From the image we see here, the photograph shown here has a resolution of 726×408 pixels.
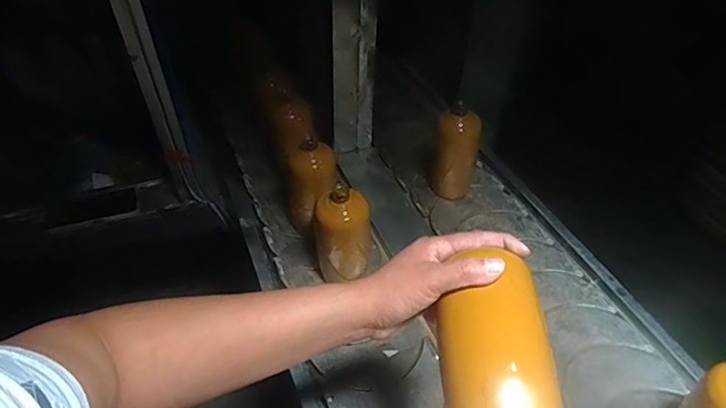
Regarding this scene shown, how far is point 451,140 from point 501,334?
556 millimetres

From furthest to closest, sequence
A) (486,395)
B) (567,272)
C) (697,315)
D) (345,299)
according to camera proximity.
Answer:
(697,315)
(567,272)
(345,299)
(486,395)

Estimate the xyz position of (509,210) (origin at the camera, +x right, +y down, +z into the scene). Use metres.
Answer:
(0.273, 0.013, 0.961)

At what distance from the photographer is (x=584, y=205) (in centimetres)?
165.6

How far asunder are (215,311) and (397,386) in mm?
411

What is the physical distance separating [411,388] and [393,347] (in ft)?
0.213

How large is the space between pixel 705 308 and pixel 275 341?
1.615 meters

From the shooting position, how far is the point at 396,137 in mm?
1170

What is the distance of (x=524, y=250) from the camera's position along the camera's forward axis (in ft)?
1.374

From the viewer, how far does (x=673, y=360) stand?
2.434ft

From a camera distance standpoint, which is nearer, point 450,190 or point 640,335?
point 640,335

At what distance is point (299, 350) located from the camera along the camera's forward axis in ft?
1.334

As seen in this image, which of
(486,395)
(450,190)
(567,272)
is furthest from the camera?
(450,190)

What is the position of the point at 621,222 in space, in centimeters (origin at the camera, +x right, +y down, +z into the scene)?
(81.6, 5.9, 163.4)

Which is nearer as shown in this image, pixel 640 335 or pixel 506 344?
pixel 506 344

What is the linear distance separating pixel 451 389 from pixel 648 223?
146.7 centimetres

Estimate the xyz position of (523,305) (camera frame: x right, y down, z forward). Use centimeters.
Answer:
(12.2, 7.7, 39.2)

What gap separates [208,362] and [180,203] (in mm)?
671

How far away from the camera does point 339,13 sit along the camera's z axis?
0.847 m

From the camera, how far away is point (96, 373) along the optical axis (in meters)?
0.339

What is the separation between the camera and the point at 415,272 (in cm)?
40.7

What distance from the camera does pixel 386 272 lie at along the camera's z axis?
41.7cm
